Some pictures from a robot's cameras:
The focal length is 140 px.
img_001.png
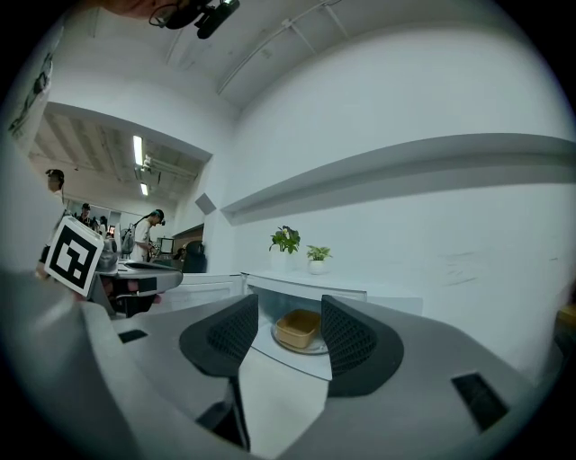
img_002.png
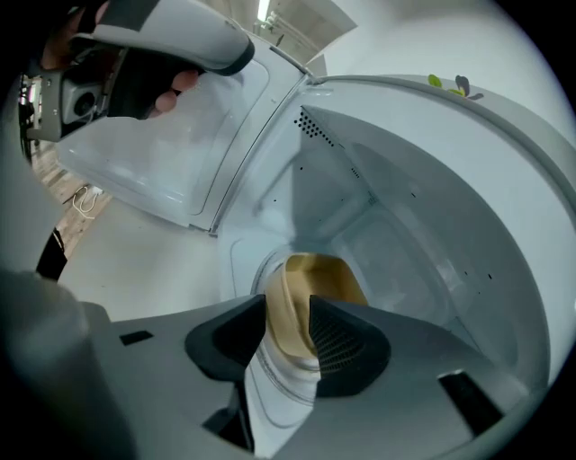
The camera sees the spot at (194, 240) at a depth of 0.187 m.
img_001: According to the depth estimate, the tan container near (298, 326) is 0.410 m from the camera.
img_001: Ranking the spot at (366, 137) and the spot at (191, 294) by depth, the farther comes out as the spot at (366, 137).
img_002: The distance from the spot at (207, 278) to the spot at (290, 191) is 0.179 m.
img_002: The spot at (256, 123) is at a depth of 0.110 m.
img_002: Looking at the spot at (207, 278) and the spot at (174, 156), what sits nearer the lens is the spot at (174, 156).
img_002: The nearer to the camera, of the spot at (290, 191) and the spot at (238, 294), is the spot at (238, 294).
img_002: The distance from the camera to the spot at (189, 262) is 0.163 m.
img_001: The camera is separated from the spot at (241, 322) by 0.080 m.
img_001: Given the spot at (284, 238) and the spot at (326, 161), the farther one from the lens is the spot at (326, 161).
